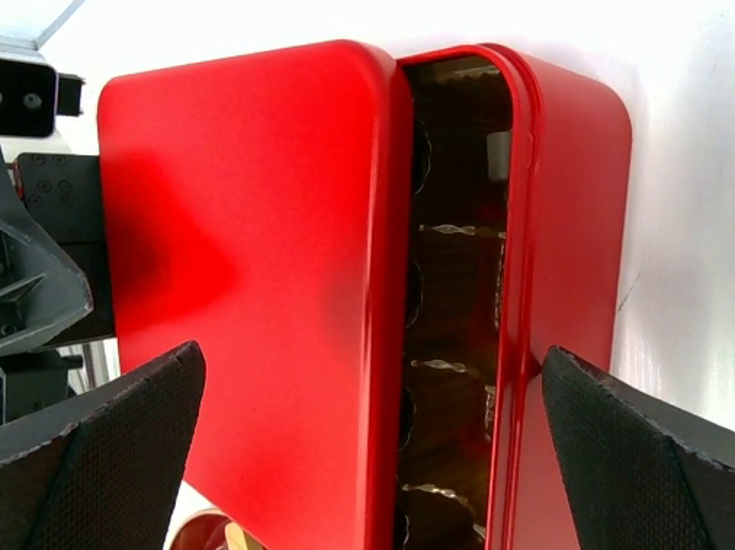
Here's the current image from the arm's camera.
### what's the forward distance to the lid at (254, 170) from the fingertips along the gripper's axis
Projected onto the approach axis, the distance from the fingertips to the lid at (254, 170) comes to 68 mm.

### Give the horizontal offset in the image from the fingertips to the lid at (254, 170).
The TCP must translate sideways to align with the lid at (254, 170), by 39 mm to the left.

